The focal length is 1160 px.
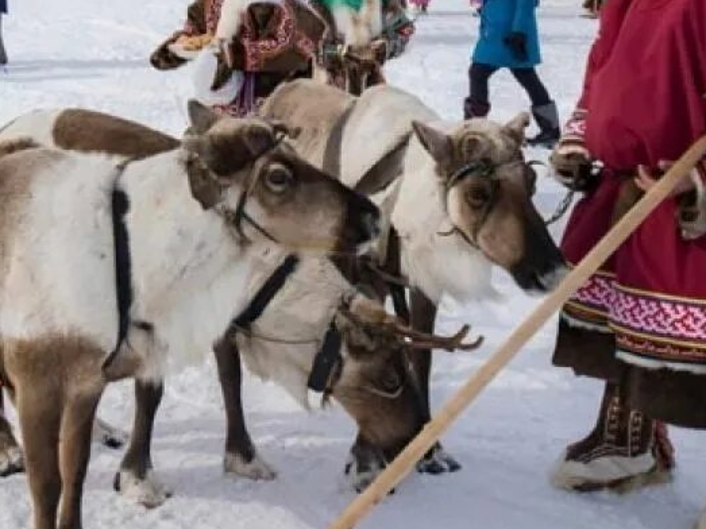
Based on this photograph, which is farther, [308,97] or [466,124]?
[308,97]

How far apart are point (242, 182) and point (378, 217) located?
39cm

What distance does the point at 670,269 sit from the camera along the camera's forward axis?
11.5 ft

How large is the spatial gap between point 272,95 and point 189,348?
2.28 metres

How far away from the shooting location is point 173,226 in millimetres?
3163

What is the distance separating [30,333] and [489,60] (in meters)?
6.63

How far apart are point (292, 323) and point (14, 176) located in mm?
974

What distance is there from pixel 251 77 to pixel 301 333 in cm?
249

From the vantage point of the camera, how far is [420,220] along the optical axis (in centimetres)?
416

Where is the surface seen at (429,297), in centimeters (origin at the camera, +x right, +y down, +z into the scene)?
(28, 12, 427)

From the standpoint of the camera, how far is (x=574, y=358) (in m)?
3.89

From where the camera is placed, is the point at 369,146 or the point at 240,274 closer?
the point at 240,274

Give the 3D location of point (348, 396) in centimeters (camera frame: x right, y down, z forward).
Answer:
(-1, 42, 372)

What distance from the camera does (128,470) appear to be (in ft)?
13.2

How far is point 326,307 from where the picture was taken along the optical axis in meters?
3.70

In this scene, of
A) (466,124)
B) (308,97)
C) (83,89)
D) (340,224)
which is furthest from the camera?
(83,89)

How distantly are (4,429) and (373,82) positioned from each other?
403 cm

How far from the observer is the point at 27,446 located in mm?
3225

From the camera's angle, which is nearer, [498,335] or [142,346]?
[142,346]

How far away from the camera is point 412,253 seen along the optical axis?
4.21 metres

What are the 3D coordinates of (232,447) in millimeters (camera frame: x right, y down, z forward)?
(-434, 659, 4215)

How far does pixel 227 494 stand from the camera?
408cm

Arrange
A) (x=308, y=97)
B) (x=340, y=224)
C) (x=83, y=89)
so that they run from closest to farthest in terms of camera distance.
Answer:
(x=340, y=224), (x=308, y=97), (x=83, y=89)
